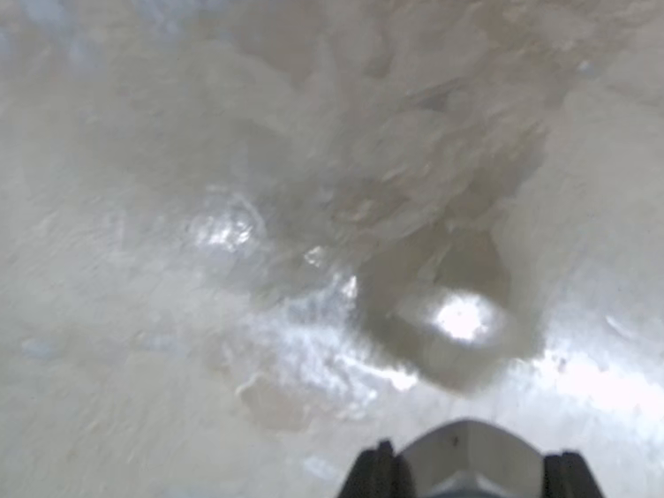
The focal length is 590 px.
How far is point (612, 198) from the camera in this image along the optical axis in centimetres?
9.0

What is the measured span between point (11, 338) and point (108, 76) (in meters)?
0.051

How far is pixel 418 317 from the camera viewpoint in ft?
0.350

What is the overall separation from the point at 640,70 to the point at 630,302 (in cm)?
3.9

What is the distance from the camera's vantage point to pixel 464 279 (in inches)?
4.01

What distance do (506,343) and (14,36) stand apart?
0.090 metres

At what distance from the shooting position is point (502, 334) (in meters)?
0.105

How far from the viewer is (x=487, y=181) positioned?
0.305ft

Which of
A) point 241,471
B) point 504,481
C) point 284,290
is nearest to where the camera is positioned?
point 504,481

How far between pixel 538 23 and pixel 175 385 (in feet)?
0.290

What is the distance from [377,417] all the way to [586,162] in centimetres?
6.0

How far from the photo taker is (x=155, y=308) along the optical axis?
116 millimetres

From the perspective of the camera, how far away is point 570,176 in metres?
0.089

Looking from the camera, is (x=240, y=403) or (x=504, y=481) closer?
(x=504, y=481)

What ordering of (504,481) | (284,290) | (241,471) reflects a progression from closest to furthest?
(504,481)
(284,290)
(241,471)

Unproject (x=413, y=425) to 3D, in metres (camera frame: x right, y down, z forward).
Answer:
(0.016, 0.030, 0.118)

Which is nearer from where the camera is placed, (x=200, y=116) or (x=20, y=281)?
(x=200, y=116)

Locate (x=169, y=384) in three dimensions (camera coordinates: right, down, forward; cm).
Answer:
(-2.7, 2.2, 12.4)

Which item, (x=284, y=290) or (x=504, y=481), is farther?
(x=284, y=290)

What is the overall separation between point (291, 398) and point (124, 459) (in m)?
0.036

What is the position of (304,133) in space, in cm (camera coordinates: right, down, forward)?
(-0.4, -1.7, 9.6)

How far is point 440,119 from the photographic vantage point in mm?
90

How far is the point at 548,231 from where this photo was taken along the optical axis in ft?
0.310
